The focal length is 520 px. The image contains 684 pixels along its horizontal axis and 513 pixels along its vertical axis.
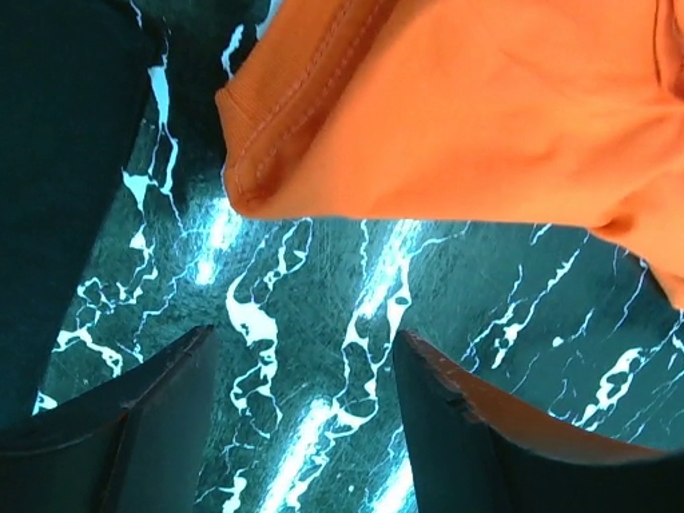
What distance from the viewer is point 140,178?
0.547 ft

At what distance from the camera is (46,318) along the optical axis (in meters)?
0.165

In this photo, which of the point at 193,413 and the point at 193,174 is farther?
the point at 193,174

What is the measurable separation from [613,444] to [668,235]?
0.570 ft

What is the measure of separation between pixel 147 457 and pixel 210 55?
118 millimetres

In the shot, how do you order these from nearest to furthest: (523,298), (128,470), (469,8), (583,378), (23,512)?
(23,512) < (128,470) < (469,8) < (523,298) < (583,378)

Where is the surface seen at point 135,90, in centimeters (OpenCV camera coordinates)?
(-6.0, -4.9, 15.0)

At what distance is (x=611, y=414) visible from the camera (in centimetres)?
31.5

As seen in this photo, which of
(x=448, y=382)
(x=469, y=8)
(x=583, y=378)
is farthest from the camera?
(x=583, y=378)

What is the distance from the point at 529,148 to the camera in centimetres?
19.0

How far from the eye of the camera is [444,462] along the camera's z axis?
100 mm

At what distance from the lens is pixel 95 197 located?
0.512ft

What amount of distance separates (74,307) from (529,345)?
208mm

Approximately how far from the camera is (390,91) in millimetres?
149

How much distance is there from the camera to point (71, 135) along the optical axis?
0.144 m

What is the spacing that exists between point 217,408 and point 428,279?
0.107m

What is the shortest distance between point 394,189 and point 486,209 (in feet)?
0.125

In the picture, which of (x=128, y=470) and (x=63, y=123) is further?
(x=63, y=123)

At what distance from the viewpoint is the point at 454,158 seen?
0.183 metres

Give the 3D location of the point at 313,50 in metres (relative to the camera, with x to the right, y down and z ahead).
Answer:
(-0.009, -0.061, 0.155)

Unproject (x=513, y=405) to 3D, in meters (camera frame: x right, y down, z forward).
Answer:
(0.031, 0.027, 0.094)
